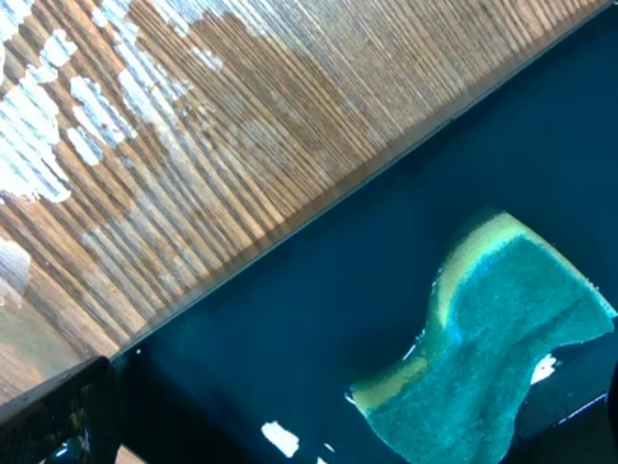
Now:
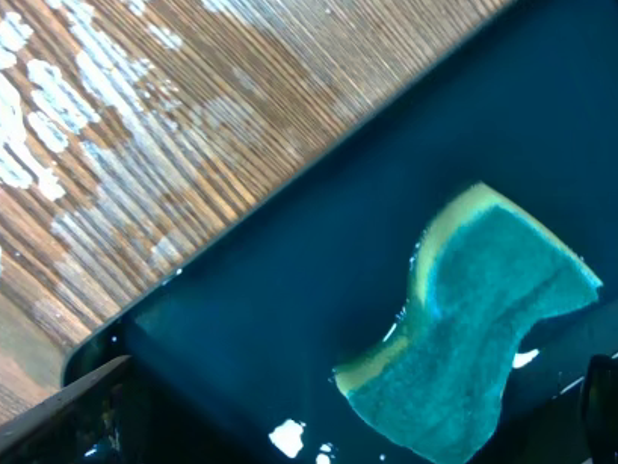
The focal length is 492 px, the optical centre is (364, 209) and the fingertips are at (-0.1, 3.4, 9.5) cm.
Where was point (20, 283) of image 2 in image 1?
[46, 291]
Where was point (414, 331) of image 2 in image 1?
[433, 353]
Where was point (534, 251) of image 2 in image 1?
[555, 282]
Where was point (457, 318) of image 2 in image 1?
[477, 343]
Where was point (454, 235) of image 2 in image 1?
[478, 263]
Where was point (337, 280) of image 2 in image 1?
[359, 301]
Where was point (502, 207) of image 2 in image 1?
[526, 238]
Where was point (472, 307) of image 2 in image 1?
[493, 334]
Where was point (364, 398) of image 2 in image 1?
[382, 417]
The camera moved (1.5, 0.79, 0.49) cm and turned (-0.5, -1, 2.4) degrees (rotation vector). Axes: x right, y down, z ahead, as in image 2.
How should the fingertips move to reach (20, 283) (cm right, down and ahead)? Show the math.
In image 1: (46, 291)
Lens distortion: small
With the camera's turn undone = (46, 291) rotated by (0.5, 1, -2.4) degrees = (62, 299)
Shift in x = 62 − 20 = 42 px
Pixels from centre = 62 − 364 = -302 px
Depth = (focal length × move right − pixels from centre × move ahead) ÷ shift = (492 × 1.5 − (-302) × 0.49) ÷ 42 = (738 − (-147.98)) ÷ 42 = 885.98 ÷ 42 = 21.1 cm
Right of the camera ≈ -15.0 cm
Down from the camera ≈ 3.2 cm
Offset = (right, down, depth) − fingertips = (-15.0, 3.2, 21.1) − (-0.1, 3.4, 9.5) = (-14.9, -0.2, 11.6) cm
Between the fingers? no
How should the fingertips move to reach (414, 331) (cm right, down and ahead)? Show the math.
In image 1: (433, 353)
Lens distortion: small
With the camera's turn undone = (433, 353) rotated by (0.5, 1, -2.4) degrees = (447, 346)
Shift in x = 447 − 414 = 33 px
Pixels from centre = 447 − 364 = 83 px
Depth = (focal length × move right − pixels from centre × move ahead) ÷ shift = (492 × 1.5 − 83 × 0.49) ÷ 33 = (738 − 40.67) ÷ 33 = 697.33 ÷ 33 = 21.1 cm
Right of the camera = (x − centre x) × depth ÷ focal length = (414 − 364) × 21.1 ÷ 492 = 2.1 cm
Down from the camera = (y − centre y) × depth ÷ focal length = (331 − 209) × 21.1 ÷ 492 = 5.2 cm
Offset = (right, down, depth) − fingertips = (2.1, 5.2, 21.1) − (-0.1, 3.4, 9.5) = (2.2, 1.8, 11.6) cm
Between the fingers? no
